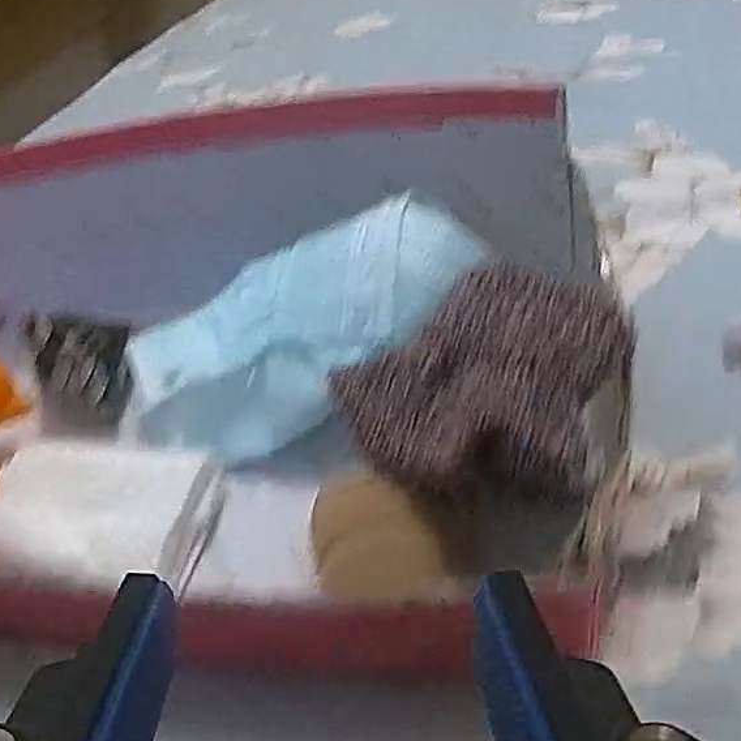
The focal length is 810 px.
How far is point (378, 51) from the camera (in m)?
0.59
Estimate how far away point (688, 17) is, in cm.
55.6
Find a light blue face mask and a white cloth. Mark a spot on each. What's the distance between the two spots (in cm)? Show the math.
Light blue face mask: at (230, 378), depth ≈ 26.2 cm
White cloth: at (91, 514), depth ≈ 25.2 cm
Gap across the image ≈ 6.3 cm
Depth gap = 26.2 − 25.2 = 1.0 cm
Total distance = √(gap across the image² + depth gap²) = √(6.3² + 1.0²) = 6.4 cm
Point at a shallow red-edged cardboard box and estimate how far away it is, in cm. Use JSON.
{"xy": [135, 219], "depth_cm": 32.1}
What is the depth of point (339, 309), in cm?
25.3
